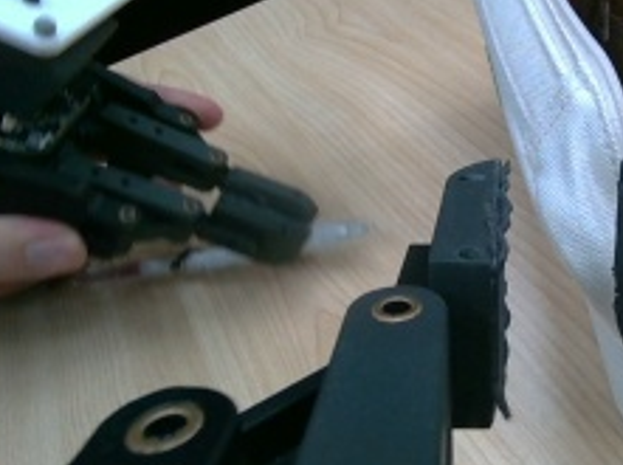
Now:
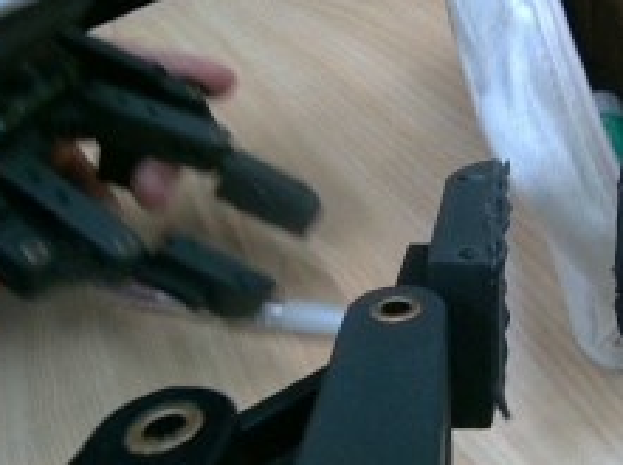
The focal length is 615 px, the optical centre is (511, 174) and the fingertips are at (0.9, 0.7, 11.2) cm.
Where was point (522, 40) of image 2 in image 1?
[583, 126]
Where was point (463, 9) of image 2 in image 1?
[514, 79]
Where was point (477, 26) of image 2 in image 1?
[531, 102]
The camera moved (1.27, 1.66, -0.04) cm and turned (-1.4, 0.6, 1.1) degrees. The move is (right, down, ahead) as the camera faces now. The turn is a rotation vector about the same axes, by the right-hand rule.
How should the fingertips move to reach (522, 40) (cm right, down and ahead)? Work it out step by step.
Same point in image 1: (583, 126)
Lens distortion: small
With the camera's turn undone = (583, 126) rotated by (1.4, -0.6, -1.1) degrees = (576, 110)
Shift in y = 110 - 40 = 70 px
Pixels from centre = 110 - 174 = -64 px
Depth = (focal length × move down - pixels from centre × move ahead) / shift = (615 × 1.66 - (-64) × (-0.04)) / 70 = (1020.9 - 2.56) / 70 = 1018.34 / 70 = 14.5 cm
Right of the camera = (x - centre x) × depth / focal length = (522 - 511) × 14.5 / 615 = 0.3 cm
Down from the camera = (y - centre y) × depth / focal length = (40 - 174) × 14.5 / 615 = -3.2 cm
Offset = (right, down, depth) - fingertips = (0.3, -3.2, 14.5) - (0.9, 0.7, 11.2) = (-0.6, -3.9, 3.3) cm
Between the fingers? no
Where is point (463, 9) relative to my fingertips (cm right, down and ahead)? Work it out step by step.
Same point in image 1: (514, 79)
Lens distortion: small
With the camera's turn undone = (514, 79) rotated by (1.4, -0.6, -1.1) degrees = (506, 64)
Shift in y = 64 - 9 = 55 px
Pixels from centre = 64 - 174 = -110 px
Depth = (focal length × move down - pixels from centre × move ahead) / shift = (615 × 1.66 - (-110) × (-0.04)) / 55 = (1020.9 - 4.4) / 55 = 1016.5 / 55 = 18.5 cm
Right of the camera = (x - centre x) × depth / focal length = (463 - 511) × 18.5 / 615 = -1.4 cm
Down from the camera = (y - centre y) × depth / focal length = (9 - 174) × 18.5 / 615 = -5.0 cm
Offset = (right, down, depth) - fingertips = (-1.4, -5.0, 18.5) - (0.9, 0.7, 11.2) = (-2.3, -5.7, 7.3) cm
Between the fingers? no
